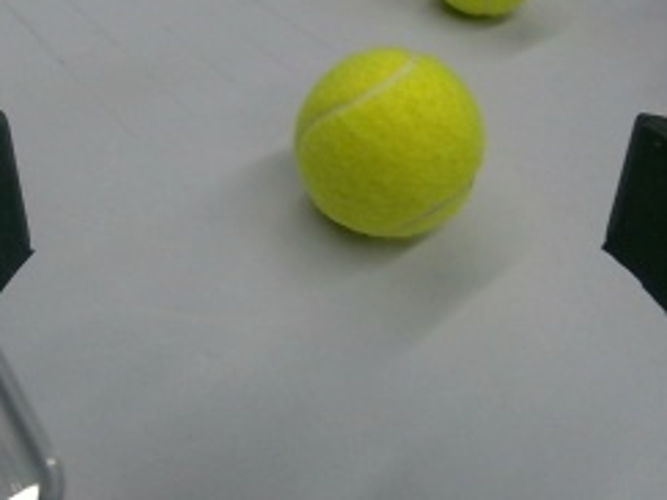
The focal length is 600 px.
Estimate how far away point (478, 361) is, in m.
0.187
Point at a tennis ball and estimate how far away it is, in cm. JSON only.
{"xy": [391, 127], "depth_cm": 18.4}
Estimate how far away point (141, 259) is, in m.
0.206
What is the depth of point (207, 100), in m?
0.278
